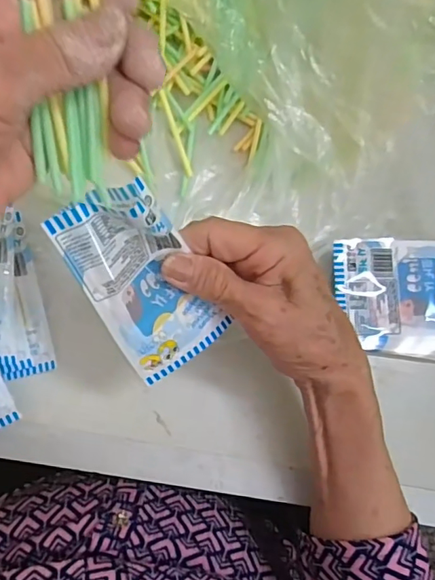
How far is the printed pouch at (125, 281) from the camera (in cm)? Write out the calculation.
Edges: (88, 193), (192, 359)
Physical size ~ 9.6 cm
Apparent size = sqrt((192 - 88)**2 + (359 - 193)**2) = 196 px
Focal length ~ 510 px
Distance from the camera = focal length * physical size / apparent size = 510 * 9.6 / 196 = 25.0 cm
